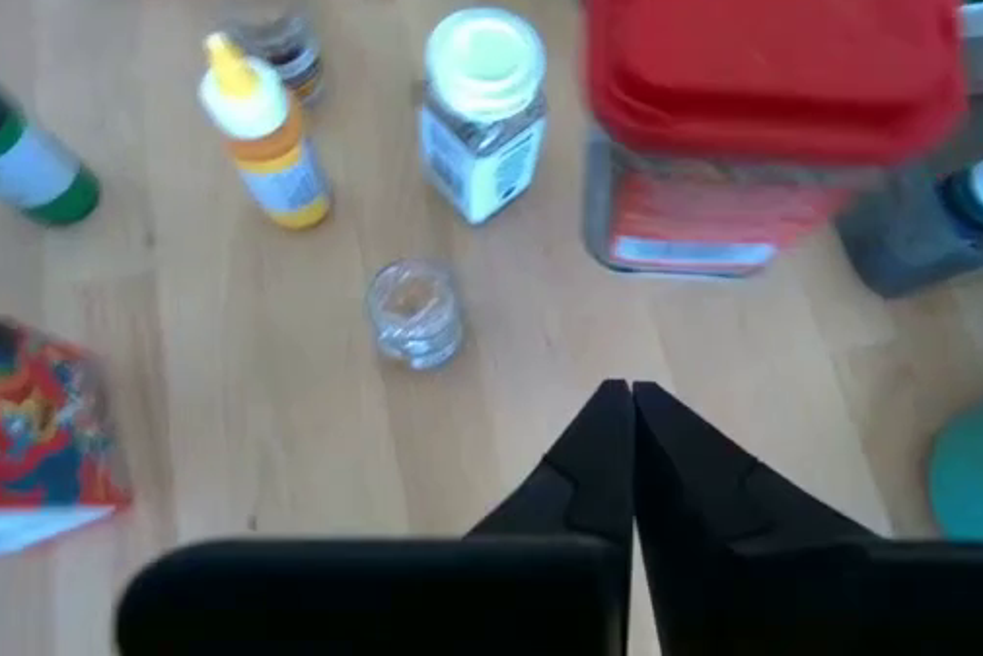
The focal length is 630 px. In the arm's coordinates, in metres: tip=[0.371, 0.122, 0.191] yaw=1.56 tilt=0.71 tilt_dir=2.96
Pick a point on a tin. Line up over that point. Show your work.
Tin: at (773, 113)
Spot straight below the gripper: (534, 481)
Error right in the picture ≈ 0.008 m
Error up in the picture ≈ 0.029 m
Picture right, in the arm's axes = (cos(yaw), sin(yaw)) = (cos(1.56), sin(1.56)) = (0.011, 1.000)
Picture up, in the arm's axes = (-sin(yaw), cos(yaw)) = (-1.000, 0.011)
Move = error right × picture right + error up × picture up = 0.008 × (0.011, 1.000) + 0.029 × (-1.000, 0.011) = (-0.029, 0.008) m
Goal = tip + move = (0.371, 0.122) + (-0.029, 0.008) = (0.342, 0.130) m
Length of the move = √((-0.029)² + 0.008²) = 0.030 m
Lined up to begin with (within 0.02 m)? 0.030 ≥ 0.02, so no
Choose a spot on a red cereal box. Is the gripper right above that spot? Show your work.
Red cereal box: at (26, 433)
Spot straight below the gripper: (534, 481)
Error right in the picture ≈ -0.180 m
Error up in the picture ≈ 0.010 m
Picture right, in the arm's axes = (cos(yaw), sin(yaw)) = (cos(1.56), sin(1.56)) = (0.011, 1.000)
Picture up, in the arm's axes = (-sin(yaw), cos(yaw)) = (-1.000, 0.011)
Move = error right × picture right + error up × picture up = -0.180 × (0.011, 1.000) + 0.010 × (-1.000, 0.011) = (-0.012, -0.180) m
Goal = tip + move = (0.371, 0.122) + (-0.012, -0.180) = (0.359, -0.058) m
Length of the move = √((-0.012)² + (-0.180)²) = 0.180 m
Lined up (within 0.02 m)? 0.180 ≥ 0.02, so no
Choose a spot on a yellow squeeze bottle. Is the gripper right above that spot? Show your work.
Yellow squeeze bottle: at (267, 141)
Spot straight below the gripper: (534, 481)
Error right in the picture ≈ -0.115 m
Error up in the picture ≈ 0.123 m
Picture right, in the arm's axes = (cos(yaw), sin(yaw)) = (cos(1.56), sin(1.56)) = (0.011, 1.000)
Picture up, in the arm's axes = (-sin(yaw), cos(yaw)) = (-1.000, 0.011)
Move = error right × picture right + error up × picture up = -0.115 × (0.011, 1.000) + 0.123 × (-1.000, 0.011) = (-0.124, -0.114) m
Goal = tip + move = (0.371, 0.122) + (-0.124, -0.114) = (0.247, 0.008) m
Length of the move = √((-0.124)² + (-0.114)²) = 0.168 m
Lined up (within 0.02 m)? 0.168 ≥ 0.02, so no
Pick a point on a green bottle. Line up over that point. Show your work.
Green bottle: at (26, 160)
Spot straight below the gripper: (534, 481)
Error right in the picture ≈ -0.217 m
Error up in the picture ≈ 0.122 m
Picture right, in the arm's axes = (cos(yaw), sin(yaw)) = (cos(1.56), sin(1.56)) = (0.011, 1.000)
Picture up, in the arm's axes = (-sin(yaw), cos(yaw)) = (-1.000, 0.011)
Move = error right × picture right + error up × picture up = -0.217 × (0.011, 1.000) + 0.122 × (-1.000, 0.011) = (-0.124, -0.216) m
Goal = tip + move = (0.371, 0.122) + (-0.124, -0.216) = (0.247, -0.094) m
Length of the move = √((-0.124)² + (-0.216)²) = 0.249 m
Lined up to begin with (within 0.02 m)? 0.249 ≥ 0.02, so no
